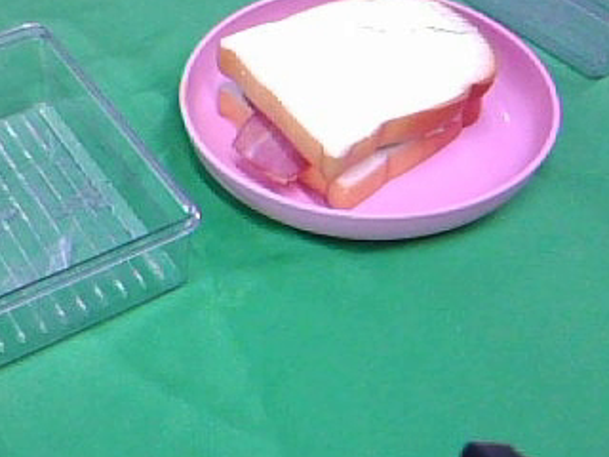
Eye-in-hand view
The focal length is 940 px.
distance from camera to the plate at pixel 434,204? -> approx. 517 mm
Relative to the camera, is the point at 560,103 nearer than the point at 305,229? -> no
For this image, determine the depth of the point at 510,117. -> approx. 564 mm
